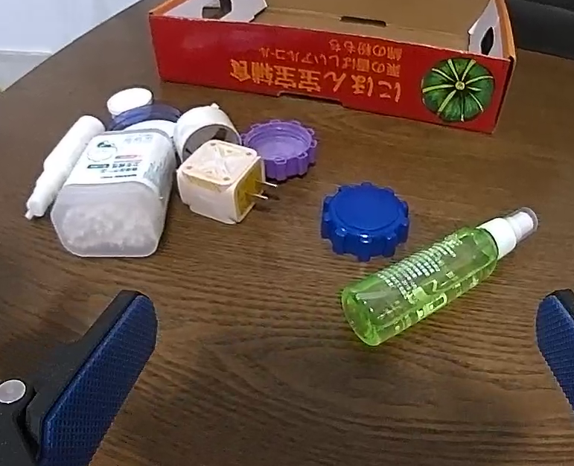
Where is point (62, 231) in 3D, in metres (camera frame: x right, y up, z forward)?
(-0.135, -0.003, 0.253)

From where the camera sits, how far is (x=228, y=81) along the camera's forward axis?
40.0 cm

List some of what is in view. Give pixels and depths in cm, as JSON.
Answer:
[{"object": "red box", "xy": [329, 74], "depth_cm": 35.8}, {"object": "counter", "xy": [325, 458], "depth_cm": 18.3}, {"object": "green spray bottle", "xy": [433, 273], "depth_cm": 21.2}]

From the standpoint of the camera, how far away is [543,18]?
44.4 cm

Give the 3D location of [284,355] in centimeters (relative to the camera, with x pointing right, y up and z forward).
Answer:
(-0.2, -6.0, 22.0)

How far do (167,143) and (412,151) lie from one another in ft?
0.588

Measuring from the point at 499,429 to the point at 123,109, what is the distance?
352mm

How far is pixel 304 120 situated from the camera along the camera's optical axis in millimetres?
367

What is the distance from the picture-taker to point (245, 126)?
363mm

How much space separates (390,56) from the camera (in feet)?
1.070

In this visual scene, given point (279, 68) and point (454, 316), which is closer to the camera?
point (454, 316)

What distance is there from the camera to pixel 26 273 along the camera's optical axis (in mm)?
258

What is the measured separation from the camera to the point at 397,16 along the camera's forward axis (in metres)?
0.503

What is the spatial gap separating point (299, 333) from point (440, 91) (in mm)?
223

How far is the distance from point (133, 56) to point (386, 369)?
0.436 m

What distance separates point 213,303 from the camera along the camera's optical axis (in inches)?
9.61
